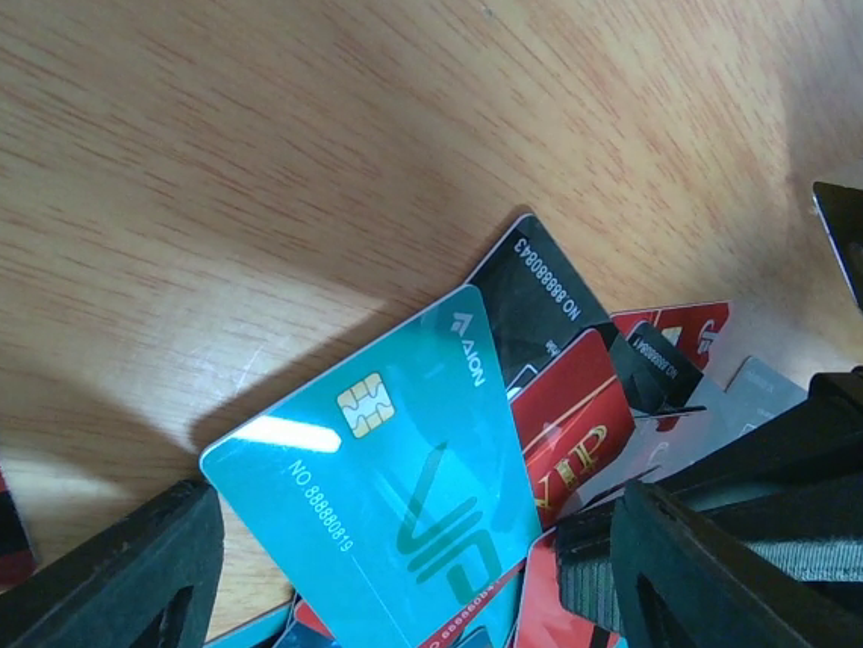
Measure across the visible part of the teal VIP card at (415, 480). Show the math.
Real span: about 5.4 cm
Edge pixels: (282, 569), (510, 417)
Span in the image = sqrt((510 - 282)^2 + (569 - 417)^2) = 274 px
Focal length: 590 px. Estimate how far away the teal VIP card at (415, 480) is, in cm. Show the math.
Distance = focal length * real span / span in the image = 590 * 5.4 / 274 = 11.6 cm
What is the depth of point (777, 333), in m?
0.184
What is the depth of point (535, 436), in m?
0.133
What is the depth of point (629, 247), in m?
0.127
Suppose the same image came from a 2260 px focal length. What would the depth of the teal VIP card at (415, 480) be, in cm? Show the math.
Distance = focal length * real span / span in the image = 2260 * 5.4 / 274 = 44.5 cm
